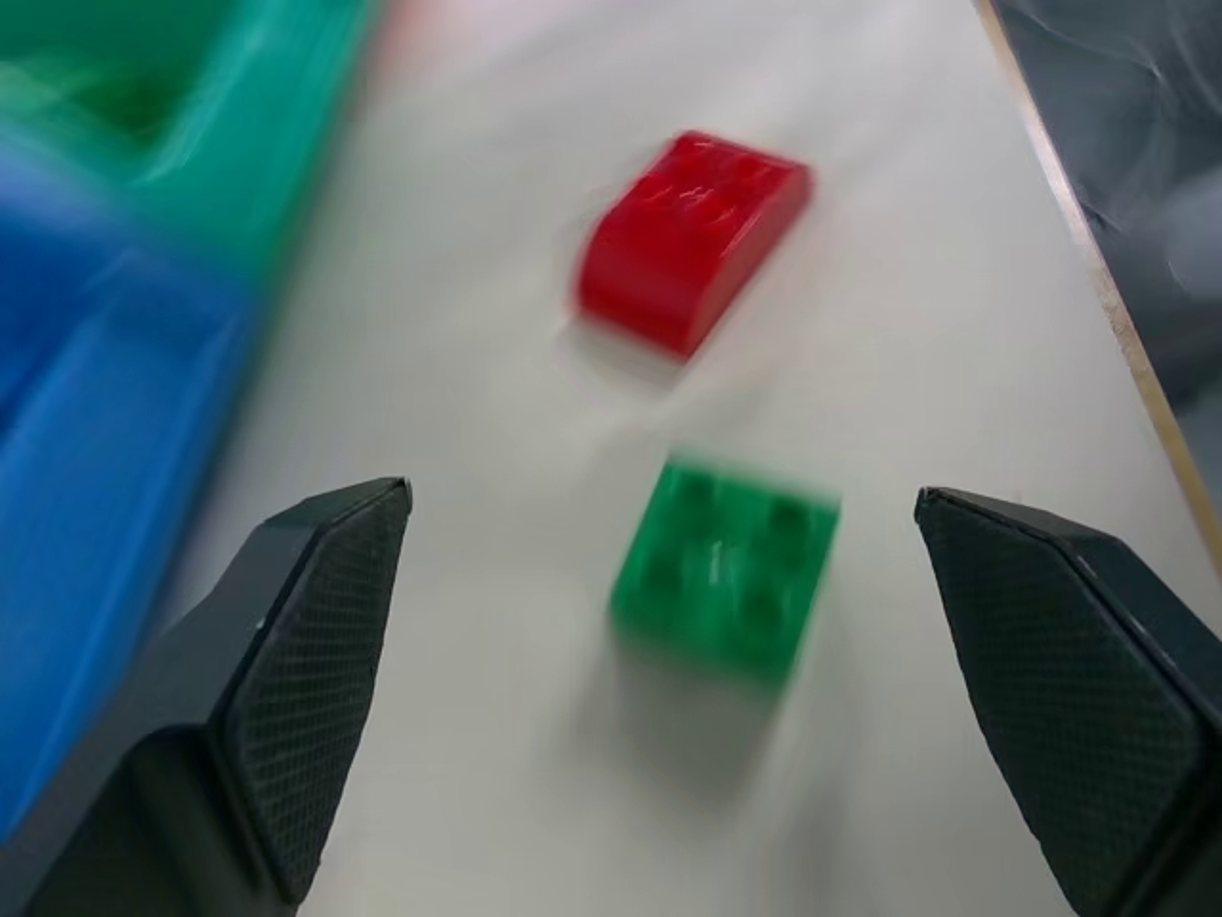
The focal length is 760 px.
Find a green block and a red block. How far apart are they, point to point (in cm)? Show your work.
Green block: pixel (728, 554), depth ≈ 12.7 cm
Red block: pixel (673, 253), depth ≈ 16.8 cm
Difference across the image ≈ 6.2 cm
Depth difference = 16.8 - 12.7 = 4.1 cm
Total distance = sqrt(difference across the image^2 + depth difference^2) = sqrt(6.2^2 + 4.1^2) = 7.4 cm
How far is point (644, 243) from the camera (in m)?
0.170
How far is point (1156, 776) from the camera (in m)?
0.061
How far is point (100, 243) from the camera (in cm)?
14.4
